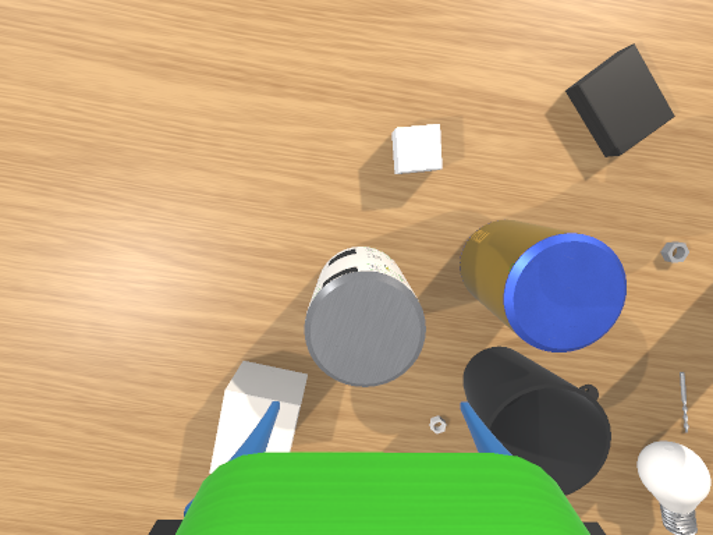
Determine how far the end effector tips are from the nut near 437,428. No need to be exact.

Roughly 252 millimeters

gripper pushed 70 millimeters where it points... still short of the can near 364,319? True or false?

True

How far to the left or right of where the gripper is pointing is the box near 620,102? No need to be exact.

Right by 191 millimeters

In the image from the wrist camera, what shift lines the gripper up on the spot at 84,429? No need to be exact.

Left by 256 millimeters; down by 141 millimeters

